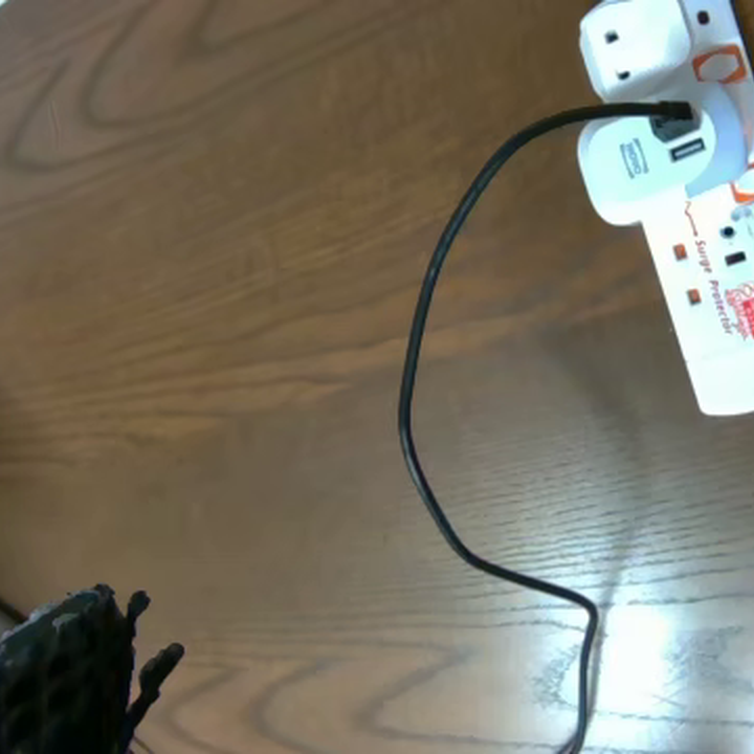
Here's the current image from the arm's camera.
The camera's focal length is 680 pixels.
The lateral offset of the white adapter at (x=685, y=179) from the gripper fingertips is 10.1 centimeters to the right.
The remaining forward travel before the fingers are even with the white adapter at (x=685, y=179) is 22.4 centimeters.
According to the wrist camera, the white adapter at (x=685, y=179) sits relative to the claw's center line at 2.7 centimeters up.
